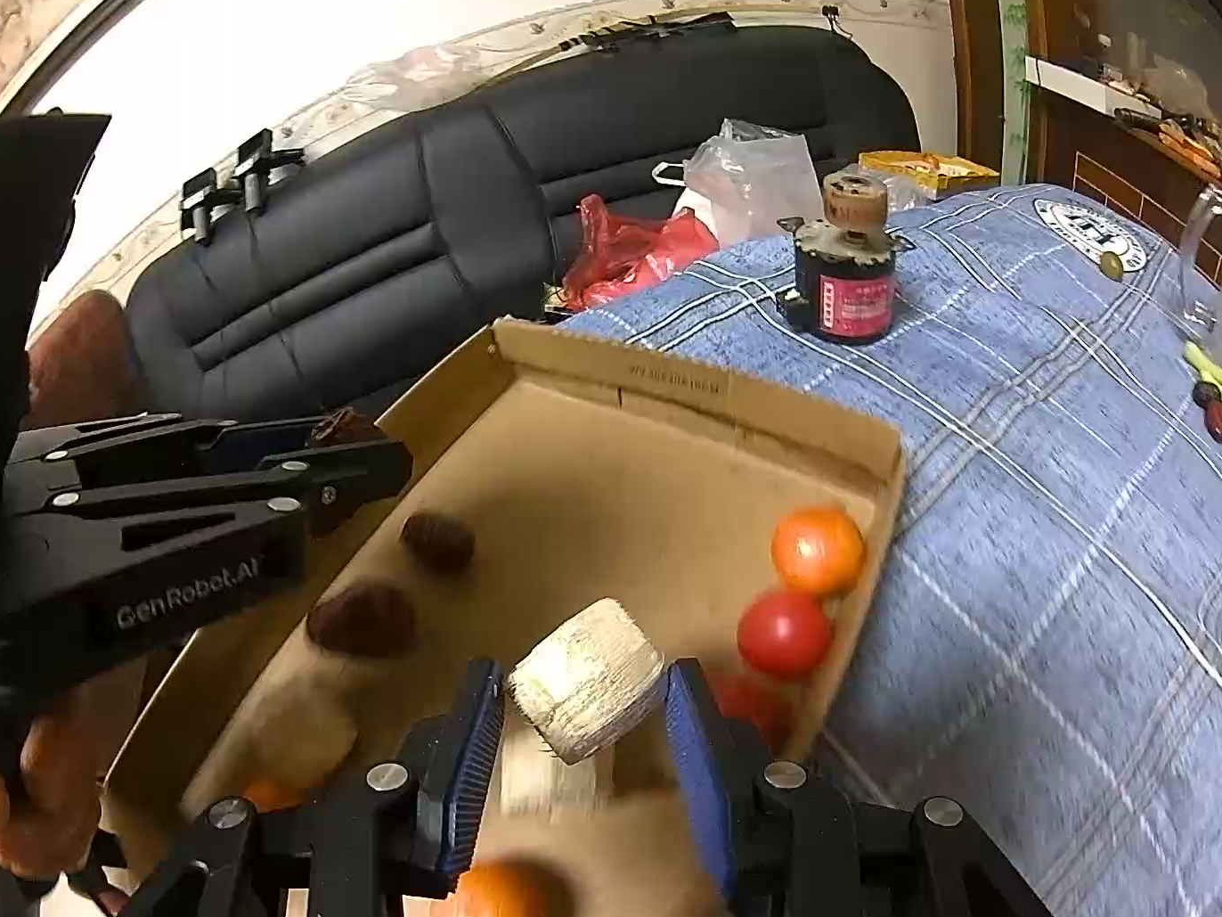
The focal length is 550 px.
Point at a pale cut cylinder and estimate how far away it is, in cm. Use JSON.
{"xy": [590, 691], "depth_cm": 10.9}
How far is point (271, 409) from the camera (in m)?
1.000
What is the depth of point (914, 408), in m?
0.221
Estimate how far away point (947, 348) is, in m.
0.239
